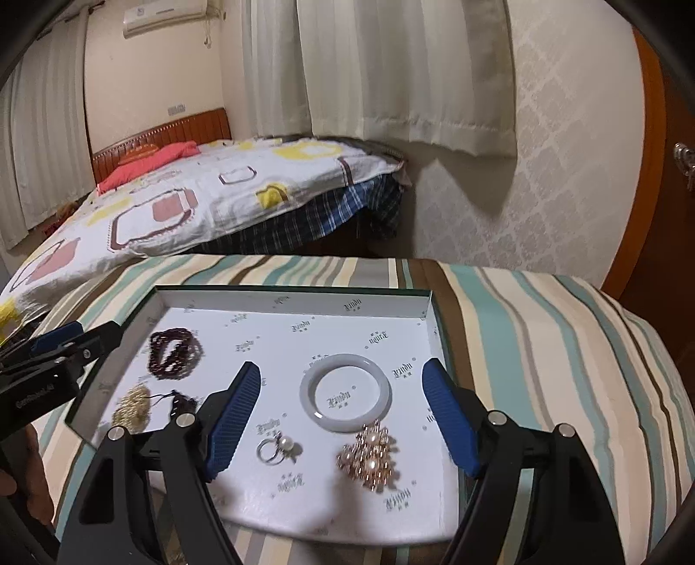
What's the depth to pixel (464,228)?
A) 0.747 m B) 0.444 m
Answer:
A) 0.747 m
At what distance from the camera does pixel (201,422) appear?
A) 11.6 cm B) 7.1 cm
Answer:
B) 7.1 cm
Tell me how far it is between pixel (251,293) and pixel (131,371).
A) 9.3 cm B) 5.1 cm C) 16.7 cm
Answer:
C) 16.7 cm
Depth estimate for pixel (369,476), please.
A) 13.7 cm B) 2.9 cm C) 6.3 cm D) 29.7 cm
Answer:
A) 13.7 cm
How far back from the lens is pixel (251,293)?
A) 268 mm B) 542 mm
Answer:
A) 268 mm
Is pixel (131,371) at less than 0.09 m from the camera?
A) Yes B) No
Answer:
B) No
